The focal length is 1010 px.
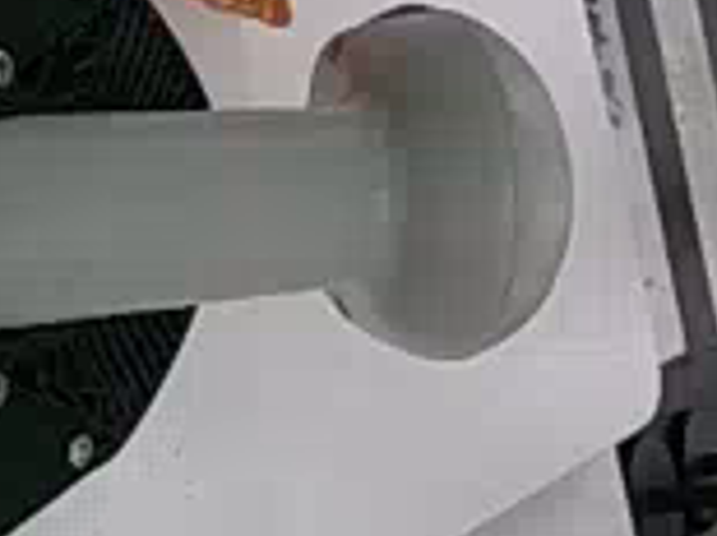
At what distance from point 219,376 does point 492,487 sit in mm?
171

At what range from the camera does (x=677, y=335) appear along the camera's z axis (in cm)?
278.0

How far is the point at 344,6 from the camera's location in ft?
1.440

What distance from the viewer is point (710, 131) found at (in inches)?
133.18

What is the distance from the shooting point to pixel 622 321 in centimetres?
61.2

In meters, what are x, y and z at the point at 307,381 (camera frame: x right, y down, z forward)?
(-0.017, 0.041, 0.380)

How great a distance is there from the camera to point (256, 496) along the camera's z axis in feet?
1.149

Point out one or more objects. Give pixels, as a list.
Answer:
- scanner [446,191]

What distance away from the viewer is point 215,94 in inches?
14.40

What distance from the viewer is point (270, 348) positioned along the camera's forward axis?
0.369 metres

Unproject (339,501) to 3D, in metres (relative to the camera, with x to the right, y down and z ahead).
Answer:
(-0.005, 0.086, 0.381)

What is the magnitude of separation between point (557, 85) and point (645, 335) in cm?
17.6

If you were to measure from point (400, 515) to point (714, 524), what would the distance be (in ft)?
8.476

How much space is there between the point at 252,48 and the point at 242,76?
0.047 ft

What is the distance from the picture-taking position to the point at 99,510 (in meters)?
0.308
